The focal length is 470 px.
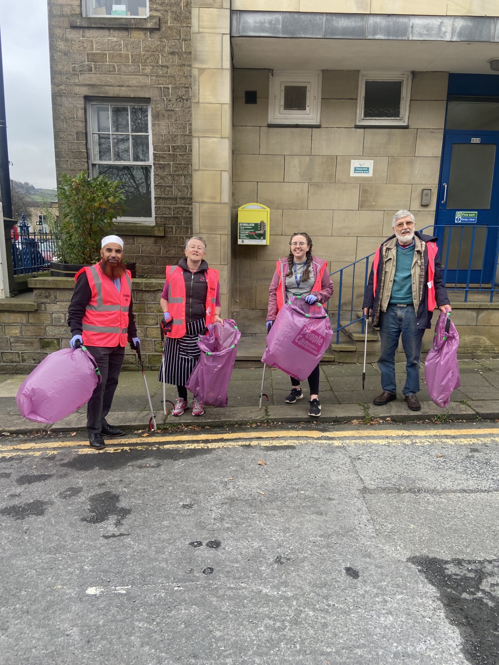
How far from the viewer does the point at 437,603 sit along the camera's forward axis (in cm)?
225

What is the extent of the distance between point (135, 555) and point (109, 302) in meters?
2.15

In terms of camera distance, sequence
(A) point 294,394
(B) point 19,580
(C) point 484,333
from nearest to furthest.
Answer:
(B) point 19,580
(A) point 294,394
(C) point 484,333

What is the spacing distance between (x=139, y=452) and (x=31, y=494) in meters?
0.91

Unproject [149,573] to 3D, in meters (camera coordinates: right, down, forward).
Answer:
(-0.53, 1.27, 2.48)

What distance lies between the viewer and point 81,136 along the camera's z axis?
281 inches

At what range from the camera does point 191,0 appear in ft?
21.2

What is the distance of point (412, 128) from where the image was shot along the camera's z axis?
7555 mm

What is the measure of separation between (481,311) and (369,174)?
287 cm

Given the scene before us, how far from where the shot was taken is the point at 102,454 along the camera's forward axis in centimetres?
395

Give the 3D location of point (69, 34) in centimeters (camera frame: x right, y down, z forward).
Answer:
(-262, -433, 681)

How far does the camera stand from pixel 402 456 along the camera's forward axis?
380cm

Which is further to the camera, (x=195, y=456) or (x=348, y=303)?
(x=348, y=303)

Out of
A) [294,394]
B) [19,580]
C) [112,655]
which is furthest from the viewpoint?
[294,394]

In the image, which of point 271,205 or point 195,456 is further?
point 271,205

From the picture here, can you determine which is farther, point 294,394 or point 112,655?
point 294,394

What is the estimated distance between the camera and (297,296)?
4.54 meters

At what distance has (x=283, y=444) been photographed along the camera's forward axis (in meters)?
4.07

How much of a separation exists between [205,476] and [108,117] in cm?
609

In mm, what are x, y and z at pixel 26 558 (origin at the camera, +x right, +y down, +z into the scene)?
(-1246, 1264, 2621)

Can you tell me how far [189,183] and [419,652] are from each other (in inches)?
256

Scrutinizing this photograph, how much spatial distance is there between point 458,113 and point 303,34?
120 inches

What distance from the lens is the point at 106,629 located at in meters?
2.13
